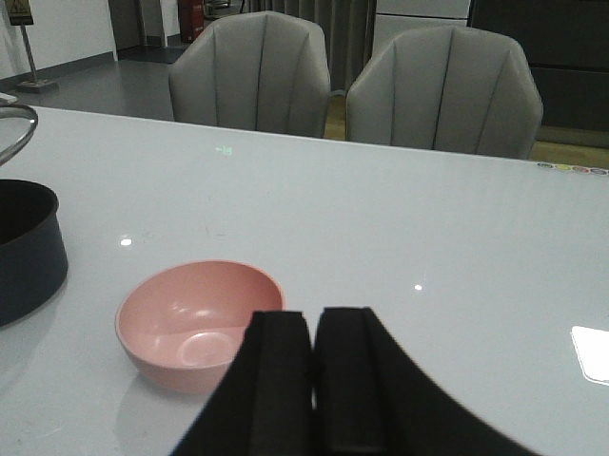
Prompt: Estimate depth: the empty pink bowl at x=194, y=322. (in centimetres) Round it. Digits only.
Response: 43

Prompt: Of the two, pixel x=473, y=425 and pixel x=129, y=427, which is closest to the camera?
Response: pixel x=473, y=425

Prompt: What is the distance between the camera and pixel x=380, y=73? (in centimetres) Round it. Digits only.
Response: 122

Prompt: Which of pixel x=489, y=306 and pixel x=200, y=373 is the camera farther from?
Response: pixel x=489, y=306

